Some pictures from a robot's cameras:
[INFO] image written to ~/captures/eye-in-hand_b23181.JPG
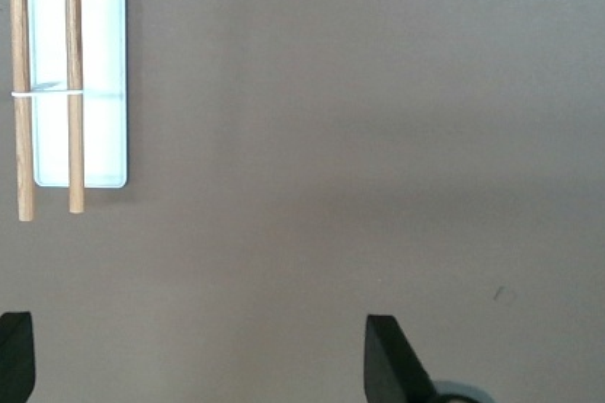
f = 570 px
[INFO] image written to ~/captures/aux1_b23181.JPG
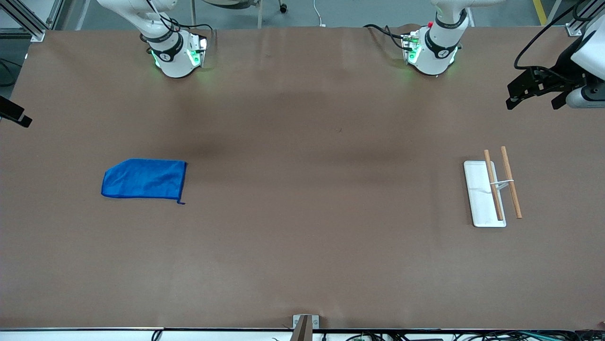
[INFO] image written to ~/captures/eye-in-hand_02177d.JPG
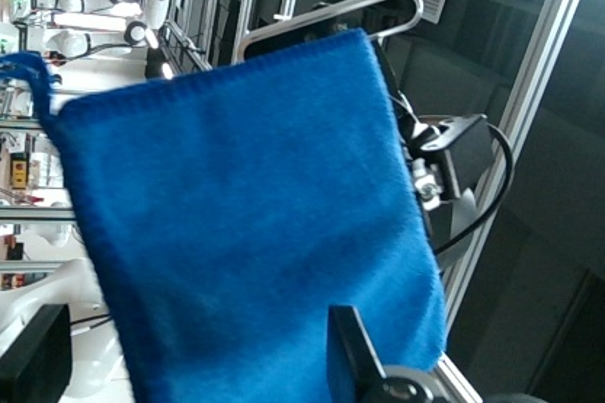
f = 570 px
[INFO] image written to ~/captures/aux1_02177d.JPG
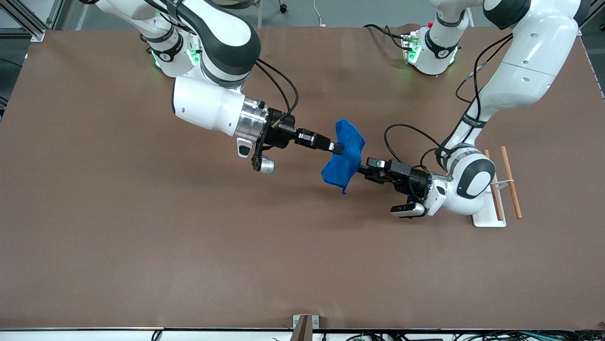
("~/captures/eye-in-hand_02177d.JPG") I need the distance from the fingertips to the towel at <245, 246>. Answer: It measures 3.5 centimetres.
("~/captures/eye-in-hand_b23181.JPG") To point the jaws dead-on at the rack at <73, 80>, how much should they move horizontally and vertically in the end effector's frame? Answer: Just 15.0 centimetres to the left and 8.2 centimetres up.
